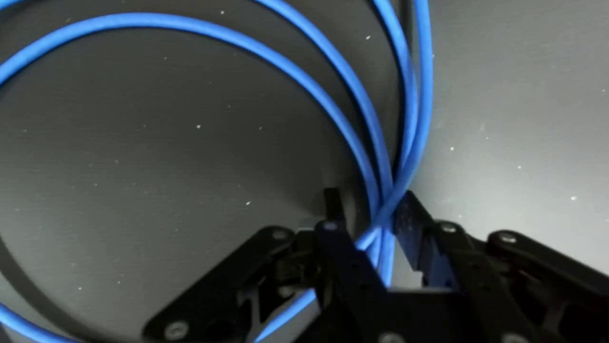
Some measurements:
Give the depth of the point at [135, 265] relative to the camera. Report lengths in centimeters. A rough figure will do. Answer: 18 cm
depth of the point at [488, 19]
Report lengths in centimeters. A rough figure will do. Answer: 17 cm
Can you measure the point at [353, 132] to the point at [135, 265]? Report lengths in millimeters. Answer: 132 mm
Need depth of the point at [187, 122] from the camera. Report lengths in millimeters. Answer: 176 mm
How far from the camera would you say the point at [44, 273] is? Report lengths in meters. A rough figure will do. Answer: 0.18 m
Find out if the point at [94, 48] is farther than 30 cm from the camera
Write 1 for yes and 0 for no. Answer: 0
